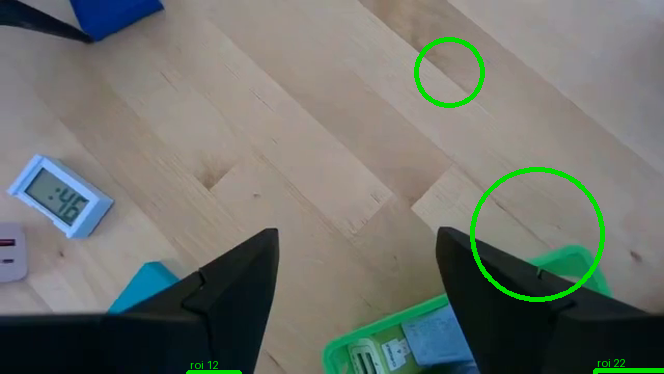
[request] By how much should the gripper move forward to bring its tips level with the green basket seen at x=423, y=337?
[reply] About 46 mm along the axis.
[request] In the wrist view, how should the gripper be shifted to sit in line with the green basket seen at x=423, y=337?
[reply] Go 39 mm right and 84 mm down.
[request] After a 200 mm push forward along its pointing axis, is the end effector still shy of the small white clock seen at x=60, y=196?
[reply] No
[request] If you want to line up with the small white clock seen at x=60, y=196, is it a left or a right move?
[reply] From what I can see, left.
